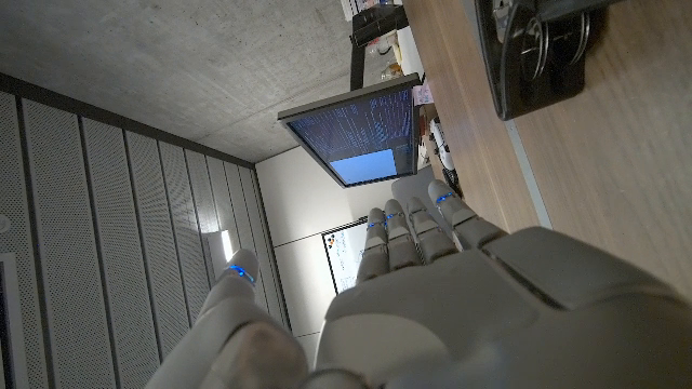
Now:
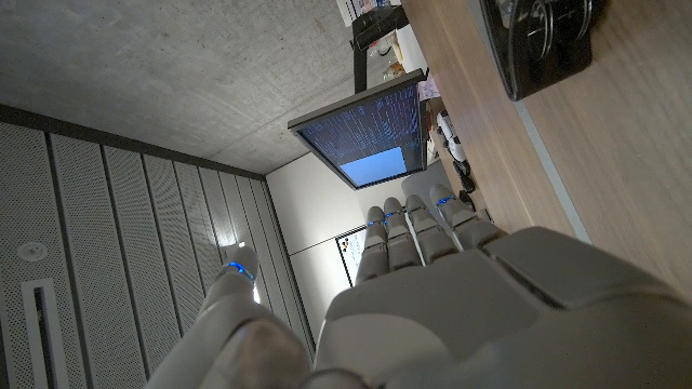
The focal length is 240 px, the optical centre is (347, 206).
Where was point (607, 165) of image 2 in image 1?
[589, 196]
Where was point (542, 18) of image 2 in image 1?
[537, 37]
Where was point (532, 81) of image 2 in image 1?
[523, 102]
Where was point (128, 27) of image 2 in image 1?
out of view
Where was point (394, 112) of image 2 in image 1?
[387, 114]
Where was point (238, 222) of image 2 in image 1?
[223, 209]
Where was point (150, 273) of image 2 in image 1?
[125, 256]
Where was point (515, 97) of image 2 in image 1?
[504, 117]
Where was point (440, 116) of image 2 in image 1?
[433, 122]
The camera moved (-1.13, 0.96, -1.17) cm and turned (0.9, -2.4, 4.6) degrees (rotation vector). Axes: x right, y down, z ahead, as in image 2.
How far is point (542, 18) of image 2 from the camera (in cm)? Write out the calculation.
Match in image 1: (537, 37)
Lens distortion: small, but non-square pixels can throw off triangulation
Depth ≈ 14.9 cm
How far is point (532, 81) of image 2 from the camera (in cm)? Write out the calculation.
Match in image 1: (523, 102)
Lens distortion: small, but non-square pixels can throw off triangulation
Depth ≈ 16.9 cm
